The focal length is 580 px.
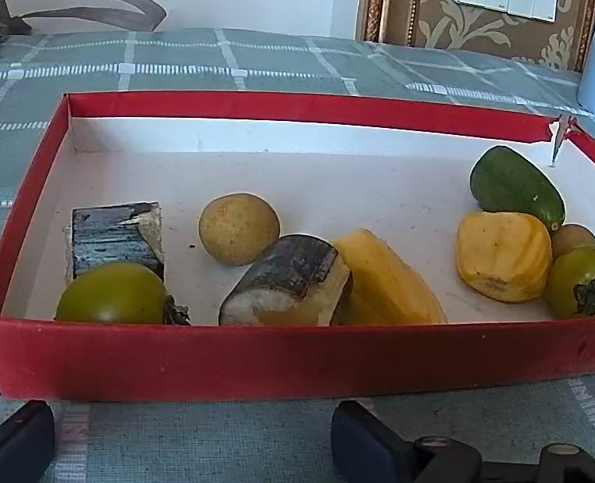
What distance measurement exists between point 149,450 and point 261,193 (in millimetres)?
154

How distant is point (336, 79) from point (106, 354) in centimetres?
37.3

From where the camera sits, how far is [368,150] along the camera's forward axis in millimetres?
337

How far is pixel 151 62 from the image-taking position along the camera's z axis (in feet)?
1.540

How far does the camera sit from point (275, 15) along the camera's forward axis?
0.764 metres

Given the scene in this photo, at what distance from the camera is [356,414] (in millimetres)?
132

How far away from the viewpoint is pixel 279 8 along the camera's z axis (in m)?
0.759

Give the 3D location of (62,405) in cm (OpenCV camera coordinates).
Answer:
(-7.0, 4.9, 16.1)

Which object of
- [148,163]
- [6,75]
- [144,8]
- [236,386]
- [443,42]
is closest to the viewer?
[236,386]

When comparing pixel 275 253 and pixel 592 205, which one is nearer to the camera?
pixel 275 253

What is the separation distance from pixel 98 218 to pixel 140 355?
5.6 cm

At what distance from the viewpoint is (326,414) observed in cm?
17.6

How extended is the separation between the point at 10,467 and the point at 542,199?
23.8 centimetres

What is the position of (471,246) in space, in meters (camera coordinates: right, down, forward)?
(0.075, 0.001, 0.246)

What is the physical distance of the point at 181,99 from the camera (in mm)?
307

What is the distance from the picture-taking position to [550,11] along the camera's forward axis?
0.753m

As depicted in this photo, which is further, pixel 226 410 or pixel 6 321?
pixel 226 410

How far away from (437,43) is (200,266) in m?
0.630

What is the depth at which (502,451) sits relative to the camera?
0.564ft

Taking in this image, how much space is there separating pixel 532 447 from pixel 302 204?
0.154 metres

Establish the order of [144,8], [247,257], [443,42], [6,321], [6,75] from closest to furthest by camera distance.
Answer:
[6,321], [247,257], [6,75], [144,8], [443,42]

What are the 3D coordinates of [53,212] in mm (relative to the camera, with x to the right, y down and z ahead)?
(-106, -14, 241)

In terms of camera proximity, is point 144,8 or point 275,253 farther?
point 144,8
